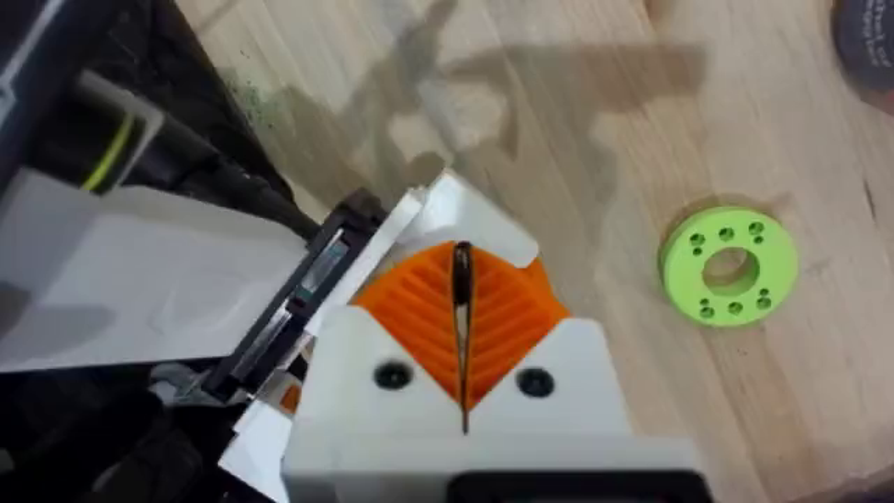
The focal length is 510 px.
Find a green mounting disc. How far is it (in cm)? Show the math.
Pixel: (731, 299)
Opposite edges: (661, 266), (796, 266)
Size in pixels = 796 - 661 = 135 px
Real size ~ 9.0 cm
Distance = focal length * real size / size in pixels = 510 * 9.0 / 135 = 34.0 cm
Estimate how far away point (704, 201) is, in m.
0.366
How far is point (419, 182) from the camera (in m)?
0.389
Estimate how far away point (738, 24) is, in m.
0.329
